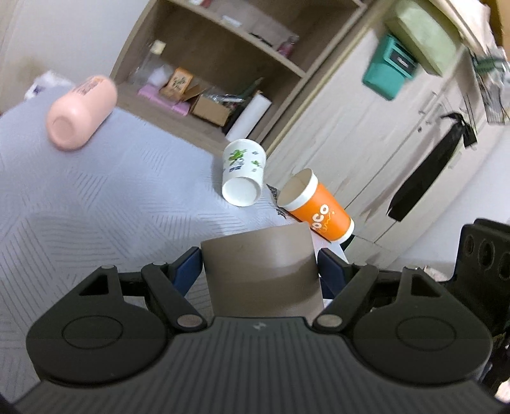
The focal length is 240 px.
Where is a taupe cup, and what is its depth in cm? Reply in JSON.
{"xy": [260, 270], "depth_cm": 12.0}
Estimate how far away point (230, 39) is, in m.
0.725
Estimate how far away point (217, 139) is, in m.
0.709
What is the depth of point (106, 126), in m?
0.265
